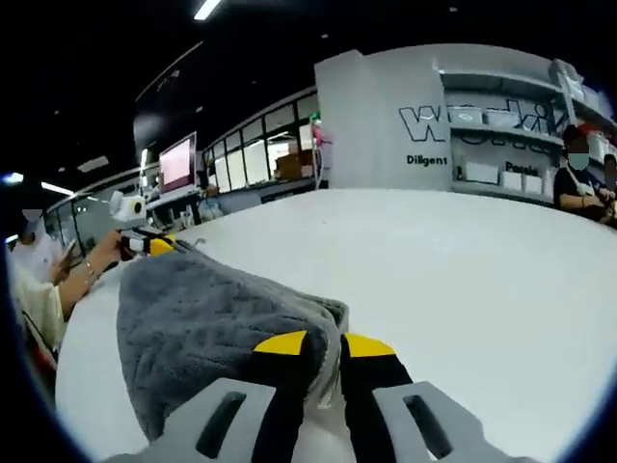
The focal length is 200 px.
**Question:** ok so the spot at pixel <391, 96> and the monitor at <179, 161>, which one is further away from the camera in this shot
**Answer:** spot at pixel <391, 96>

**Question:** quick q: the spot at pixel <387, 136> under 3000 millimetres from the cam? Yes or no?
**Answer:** yes

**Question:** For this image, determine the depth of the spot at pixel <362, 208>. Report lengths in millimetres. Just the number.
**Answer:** 564

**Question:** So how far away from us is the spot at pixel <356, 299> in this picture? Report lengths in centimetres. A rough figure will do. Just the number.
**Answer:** 19

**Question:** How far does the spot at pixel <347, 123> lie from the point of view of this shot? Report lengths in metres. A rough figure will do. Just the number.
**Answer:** 2.38

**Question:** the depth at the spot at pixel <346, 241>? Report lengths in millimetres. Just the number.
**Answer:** 335

